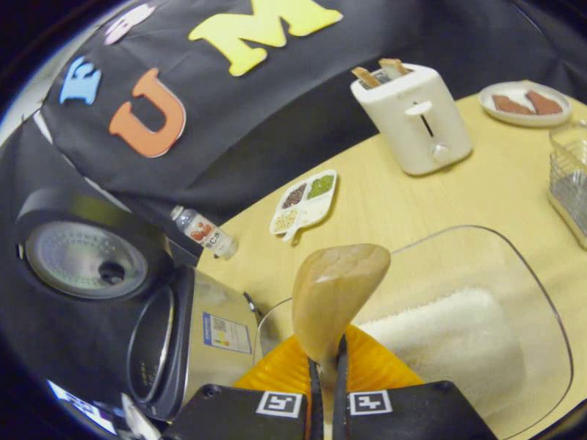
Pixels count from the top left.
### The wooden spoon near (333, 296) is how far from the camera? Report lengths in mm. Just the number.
80

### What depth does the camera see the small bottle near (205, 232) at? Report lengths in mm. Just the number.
525

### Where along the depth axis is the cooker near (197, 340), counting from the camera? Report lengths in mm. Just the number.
203

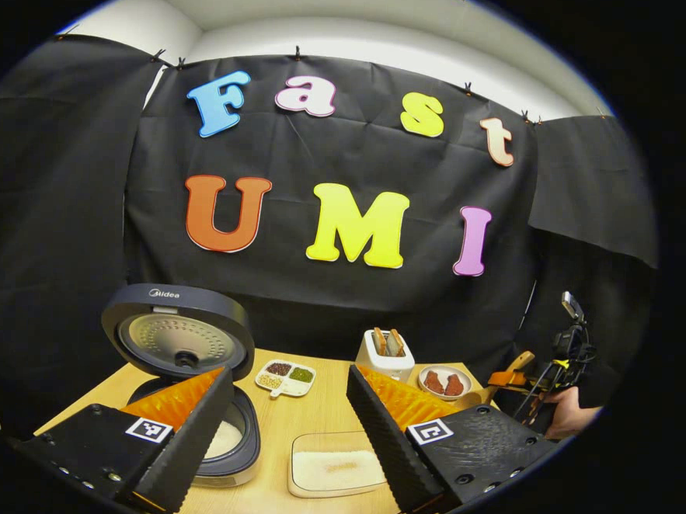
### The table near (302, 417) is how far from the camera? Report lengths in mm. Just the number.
458

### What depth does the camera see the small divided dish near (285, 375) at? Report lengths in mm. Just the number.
616

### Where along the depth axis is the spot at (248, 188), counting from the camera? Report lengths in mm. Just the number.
792

